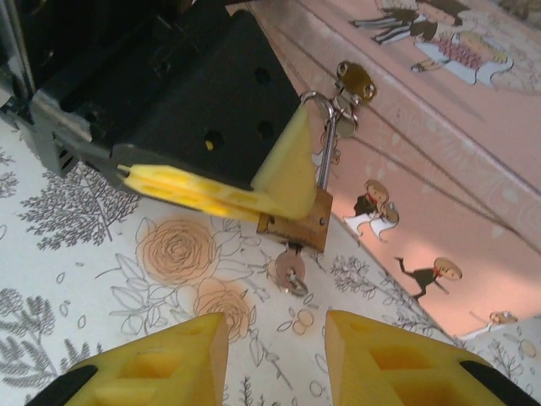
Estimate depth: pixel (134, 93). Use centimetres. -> The depth of pixel (134, 93) is 8.5 centimetres.
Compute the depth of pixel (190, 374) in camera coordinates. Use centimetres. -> The distance between the lens and pixel (190, 374) is 6.1 centimetres.
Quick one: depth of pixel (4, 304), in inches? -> The distance from the camera to pixel (4, 304) is 5.7 inches.
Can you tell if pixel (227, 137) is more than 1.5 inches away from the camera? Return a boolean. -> True
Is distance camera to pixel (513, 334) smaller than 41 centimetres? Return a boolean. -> True
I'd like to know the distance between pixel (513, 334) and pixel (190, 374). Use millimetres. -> The estimated distance from pixel (190, 374) to pixel (513, 334) is 204 millimetres.
